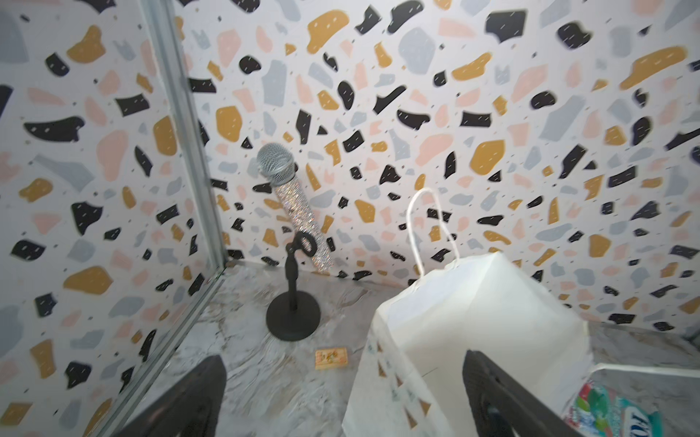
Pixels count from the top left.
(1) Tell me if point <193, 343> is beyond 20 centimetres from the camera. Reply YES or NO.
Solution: YES
